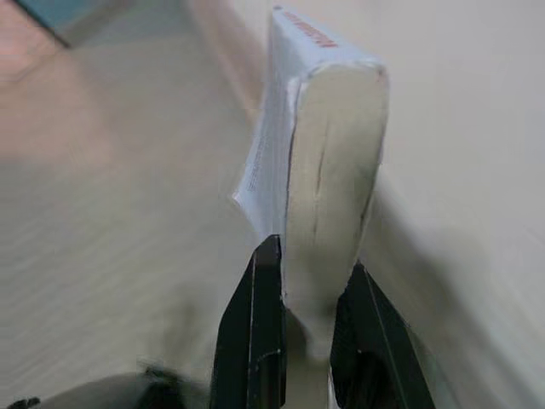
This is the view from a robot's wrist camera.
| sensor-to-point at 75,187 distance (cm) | 88.4 |
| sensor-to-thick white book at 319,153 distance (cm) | 6.1 |
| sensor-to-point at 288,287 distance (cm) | 7.1 |
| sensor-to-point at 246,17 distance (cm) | 40.4 |
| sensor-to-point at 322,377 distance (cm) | 8.3 |
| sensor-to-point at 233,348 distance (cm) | 6.4 |
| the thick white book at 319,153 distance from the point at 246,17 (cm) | 40.2 |
